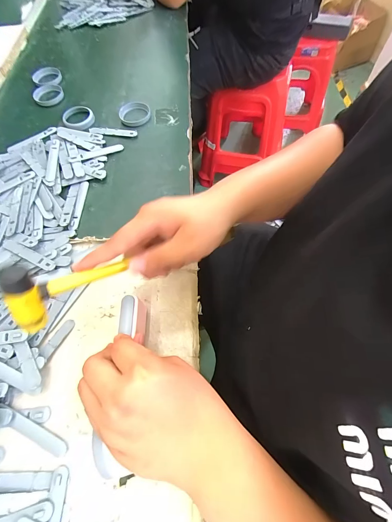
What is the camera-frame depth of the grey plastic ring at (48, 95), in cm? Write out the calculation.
Opposite edges: (32, 95), (64, 95)
True span parallel to the image plane: about 6.7 cm
Span in the image = 64 - 32 = 32 px
Focal length: about 250 px
Depth = focal length * true span / span in the image = 250 * 6.7 / 32 = 52.3 cm
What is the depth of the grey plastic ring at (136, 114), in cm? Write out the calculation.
Opposite edges: (118, 114), (151, 114)
True span parallel to the image plane: about 6.3 cm
Span in the image = 151 - 118 = 33 px
Depth = focal length * true span / span in the image = 250 * 6.3 / 33 = 47.7 cm
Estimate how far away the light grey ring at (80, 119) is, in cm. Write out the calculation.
Opposite edges: (62, 117), (95, 117)
True span parallel to the image plane: about 6.4 cm
Span in the image = 95 - 62 = 33 px
Depth = focal length * true span / span in the image = 250 * 6.4 / 33 = 48.5 cm
